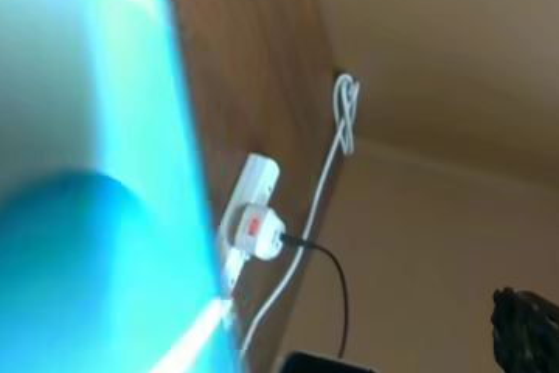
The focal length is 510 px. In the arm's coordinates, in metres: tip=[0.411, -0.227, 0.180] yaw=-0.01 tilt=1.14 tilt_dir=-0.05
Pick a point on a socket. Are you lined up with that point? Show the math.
Socket: pixel (256, 177)
Where the gripper would land if it went straight down: left of the picture
Offset right in the picture ~ 0.341 m
Offset up in the picture ~ -0.221 m
Picture right, in the arm's axes = (cos(yaw), sin(yaw)) = (cos(-0.01), sin(-0.01)) = (1.000, -0.010)
Picture up, in the arm's axes = (-sin(yaw), cos(yaw)) = (0.010, 1.000)
Move = offset right * picture right + offset up * picture up = 0.341 * (1.000, -0.010) + (-0.221) * (0.010, 1.000) = (0.339, -0.224) m
Goal = tip + move = (0.411, -0.227) + (0.339, -0.224) = (0.750, -0.451) m
Length of the move = sqrt(0.339**2 + (-0.224)**2) = 0.406 m
Lined up (within 0.02 m)? 0.406 >= 0.02, so no
